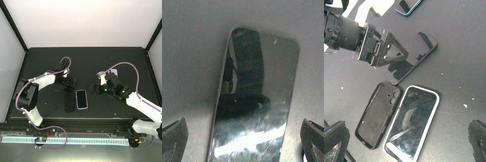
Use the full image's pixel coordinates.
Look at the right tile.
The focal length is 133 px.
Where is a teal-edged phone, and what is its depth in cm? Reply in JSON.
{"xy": [408, 6], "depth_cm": 40.8}
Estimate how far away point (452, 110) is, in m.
0.246
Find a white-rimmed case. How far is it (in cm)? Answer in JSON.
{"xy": [411, 123], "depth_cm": 27.3}
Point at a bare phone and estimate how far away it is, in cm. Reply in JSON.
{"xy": [416, 55], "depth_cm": 32.9}
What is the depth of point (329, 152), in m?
0.079
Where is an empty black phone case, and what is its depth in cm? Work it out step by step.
Position in the image: (379, 114)
Endpoints: (363, 144), (391, 84)
Span in the image = √((391 - 363)² + (144 - 84)²) = 66 px
True span ≈ 15.6 cm
Depth = focal length × true span / span in the image = 133 × 15.6 / 66 = 31.4 cm
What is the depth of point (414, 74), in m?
0.315
